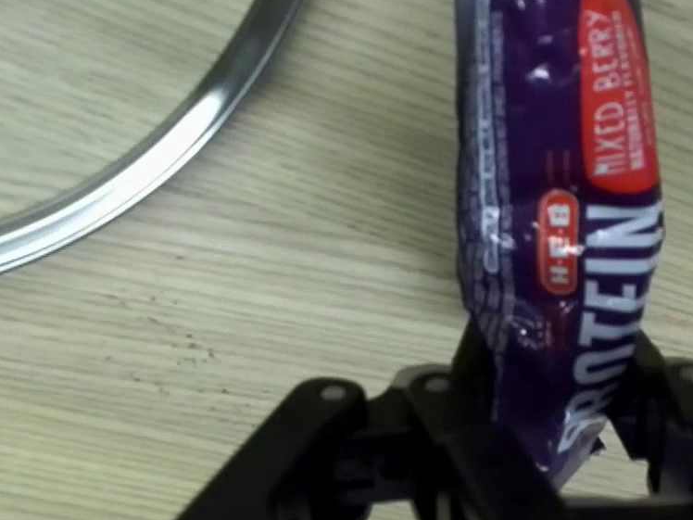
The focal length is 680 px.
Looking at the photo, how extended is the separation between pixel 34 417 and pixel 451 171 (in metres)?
0.152

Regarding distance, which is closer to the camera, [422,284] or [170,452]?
[422,284]

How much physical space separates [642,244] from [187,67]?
0.410ft

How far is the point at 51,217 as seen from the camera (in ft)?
0.639

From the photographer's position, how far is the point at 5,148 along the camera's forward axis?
7.54 inches

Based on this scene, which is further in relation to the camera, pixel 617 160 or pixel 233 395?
pixel 233 395

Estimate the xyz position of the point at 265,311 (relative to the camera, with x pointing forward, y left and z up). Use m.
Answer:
(0.212, 0.024, -0.016)

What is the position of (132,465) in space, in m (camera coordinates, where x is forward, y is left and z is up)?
(0.234, 0.071, -0.069)

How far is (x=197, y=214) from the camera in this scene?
0.654 ft

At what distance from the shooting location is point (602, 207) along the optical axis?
112 millimetres

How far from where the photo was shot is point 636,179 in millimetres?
112

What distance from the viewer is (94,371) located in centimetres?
22.0

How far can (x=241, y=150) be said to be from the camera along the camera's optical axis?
0.193 m

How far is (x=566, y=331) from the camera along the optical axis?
11.8cm

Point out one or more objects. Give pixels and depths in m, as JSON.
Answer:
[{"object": "bar", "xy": [544, 134], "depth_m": 0.113}]

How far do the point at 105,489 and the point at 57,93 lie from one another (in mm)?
132

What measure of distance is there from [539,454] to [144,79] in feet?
0.463

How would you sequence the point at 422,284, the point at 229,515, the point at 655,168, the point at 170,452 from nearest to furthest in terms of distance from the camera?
the point at 229,515, the point at 655,168, the point at 422,284, the point at 170,452
